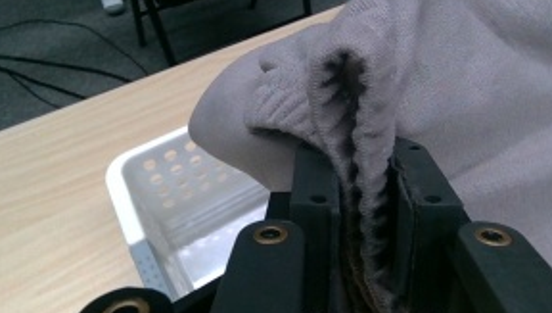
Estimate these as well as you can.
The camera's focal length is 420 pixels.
Q1. Which is the more faraway one, point <2, 187> or point <551, 221>? Reply in plain English.
A1. Farther: point <2, 187>

Q2. Point <14, 24> and the white perforated basket at <167, 183>: which is further from the camera? Reply in plain English.
A2. I'd go with point <14, 24>.

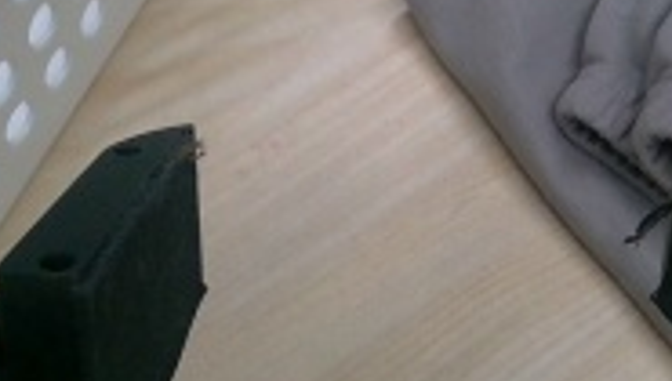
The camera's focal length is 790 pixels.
Q3. Point <63, 284> and point <219, 252>: which is further from the camera? Reply in plain English.
A3. I'd go with point <219, 252>.

